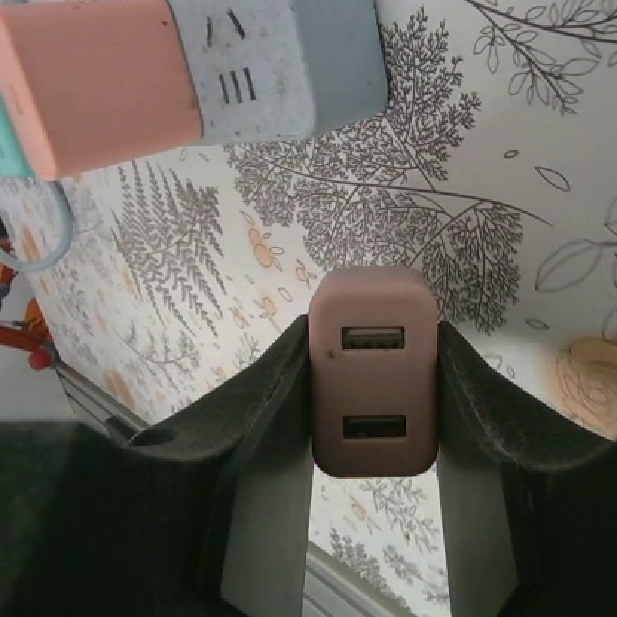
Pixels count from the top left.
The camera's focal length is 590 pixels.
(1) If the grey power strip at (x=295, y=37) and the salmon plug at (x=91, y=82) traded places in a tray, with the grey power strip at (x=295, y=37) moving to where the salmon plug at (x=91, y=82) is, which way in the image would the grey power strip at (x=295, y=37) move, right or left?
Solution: left
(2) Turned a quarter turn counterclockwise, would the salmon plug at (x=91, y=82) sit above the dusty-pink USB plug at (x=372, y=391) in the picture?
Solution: no
